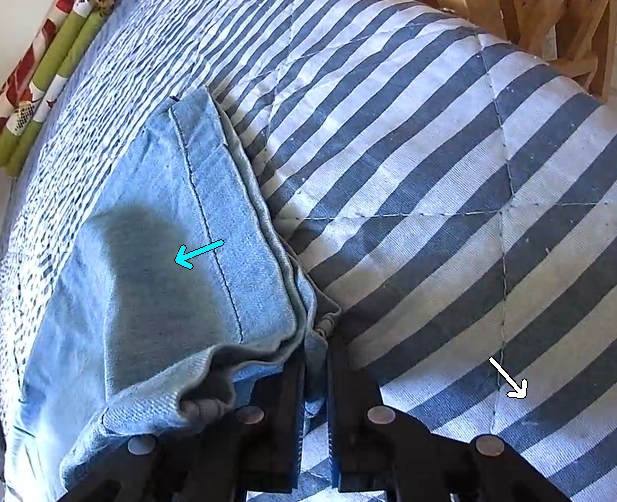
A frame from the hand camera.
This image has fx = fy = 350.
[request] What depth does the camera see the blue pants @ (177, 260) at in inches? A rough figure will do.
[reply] ~7 in
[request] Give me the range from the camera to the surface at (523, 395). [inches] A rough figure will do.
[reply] ~3 in
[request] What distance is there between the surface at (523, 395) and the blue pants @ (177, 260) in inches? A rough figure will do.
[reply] ~6 in
